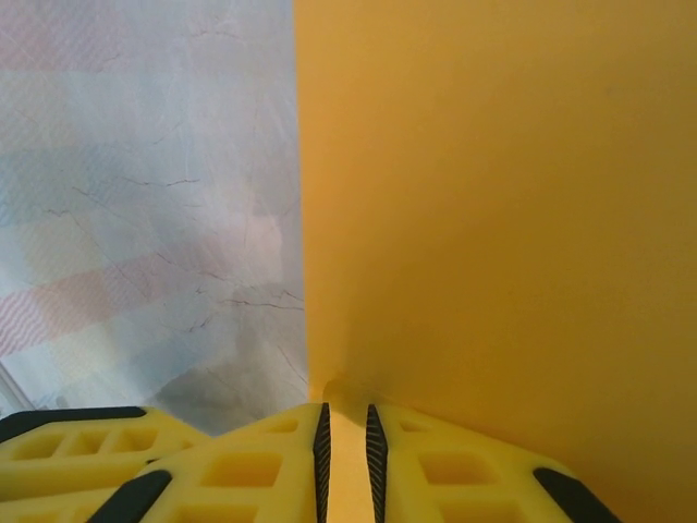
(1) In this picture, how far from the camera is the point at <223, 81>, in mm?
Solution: 91 millimeters
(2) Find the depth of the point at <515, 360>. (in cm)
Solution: 6.8 centimeters
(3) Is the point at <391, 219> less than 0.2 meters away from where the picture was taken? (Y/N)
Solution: Y
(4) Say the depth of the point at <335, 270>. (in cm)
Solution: 8.7 centimeters
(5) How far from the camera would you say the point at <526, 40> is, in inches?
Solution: 2.1 inches
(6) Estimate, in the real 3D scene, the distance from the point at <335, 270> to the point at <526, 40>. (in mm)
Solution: 51 millimeters
